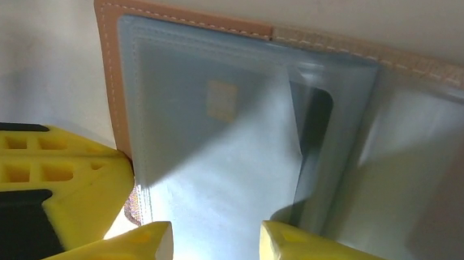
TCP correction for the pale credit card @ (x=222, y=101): Right: 0.1 cm / up: 4.1 cm.
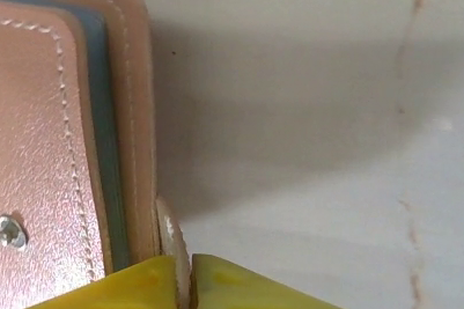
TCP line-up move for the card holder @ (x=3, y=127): Left: 3.9 cm / up: 2.7 cm.
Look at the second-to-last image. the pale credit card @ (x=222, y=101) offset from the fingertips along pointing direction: 0.6 cm.
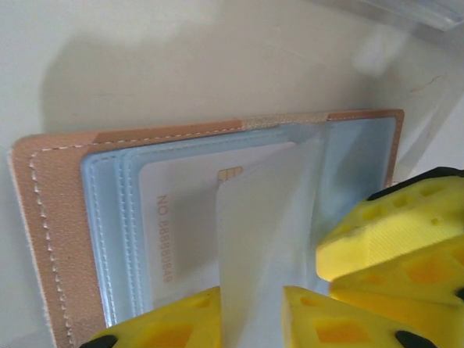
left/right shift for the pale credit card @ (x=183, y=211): Left: 2.1 cm.
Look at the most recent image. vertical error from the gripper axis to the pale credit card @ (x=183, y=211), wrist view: Up: 2.7 cm.
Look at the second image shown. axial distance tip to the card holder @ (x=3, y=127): 1.6 cm.
